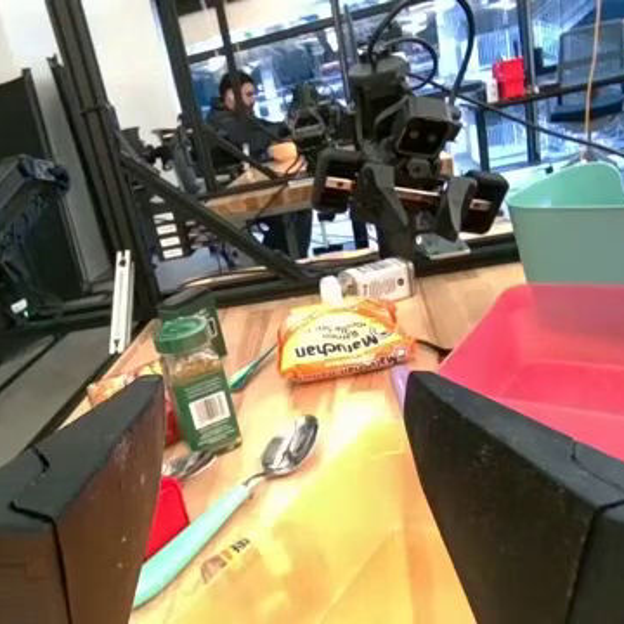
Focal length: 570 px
[request] The green-lidded jar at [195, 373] lands on which side, right or left, if the image is flipped top-to-bottom?
[reply] left
[request] Making a two-panel strip of the green-lidded jar and the orange food packet at [344, 338] arranged as they are in the photo, which panel goes on the right, the orange food packet at [344, 338] or the green-lidded jar?
[reply] the orange food packet
